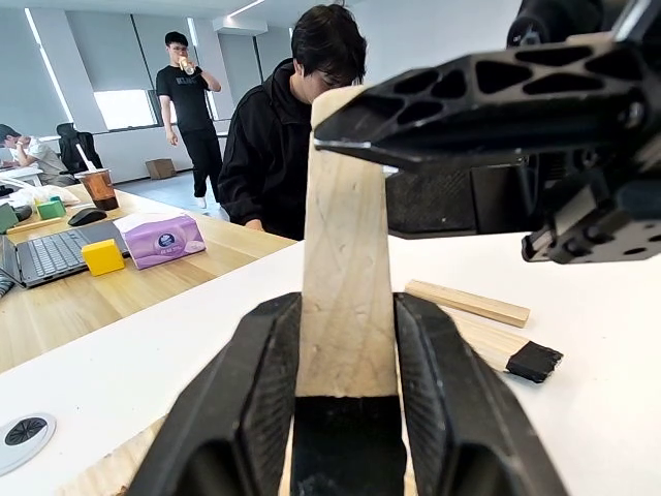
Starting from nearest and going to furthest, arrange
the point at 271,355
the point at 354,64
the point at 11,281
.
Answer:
the point at 271,355
the point at 11,281
the point at 354,64

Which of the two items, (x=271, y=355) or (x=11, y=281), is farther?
(x=11, y=281)

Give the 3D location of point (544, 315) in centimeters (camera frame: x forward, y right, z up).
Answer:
(33.6, 21.9, -4.6)

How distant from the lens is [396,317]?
91 millimetres

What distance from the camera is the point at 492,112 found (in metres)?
0.07

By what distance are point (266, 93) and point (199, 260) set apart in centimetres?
62.7

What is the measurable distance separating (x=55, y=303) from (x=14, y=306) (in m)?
0.07

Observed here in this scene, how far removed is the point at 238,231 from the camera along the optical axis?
2.310ft

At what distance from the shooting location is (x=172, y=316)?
1.280 feet

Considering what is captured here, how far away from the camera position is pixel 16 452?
23.9cm

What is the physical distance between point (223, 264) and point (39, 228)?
0.70m

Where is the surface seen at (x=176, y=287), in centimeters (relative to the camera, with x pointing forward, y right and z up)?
(49.8, -26.1, -2.5)

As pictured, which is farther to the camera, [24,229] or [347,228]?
[24,229]

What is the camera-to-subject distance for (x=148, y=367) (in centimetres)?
31.6

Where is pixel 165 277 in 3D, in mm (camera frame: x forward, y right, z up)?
(533, -297, -9)

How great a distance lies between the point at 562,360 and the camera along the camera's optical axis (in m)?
0.27

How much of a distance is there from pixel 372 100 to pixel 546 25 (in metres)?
0.09

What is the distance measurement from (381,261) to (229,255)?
1.767 feet

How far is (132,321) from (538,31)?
45.2 cm

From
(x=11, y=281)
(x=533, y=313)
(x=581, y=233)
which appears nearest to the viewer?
(x=581, y=233)

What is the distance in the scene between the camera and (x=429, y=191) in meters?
0.14

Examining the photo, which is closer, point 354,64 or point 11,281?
point 11,281

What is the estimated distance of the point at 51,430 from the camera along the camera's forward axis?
25.6 cm
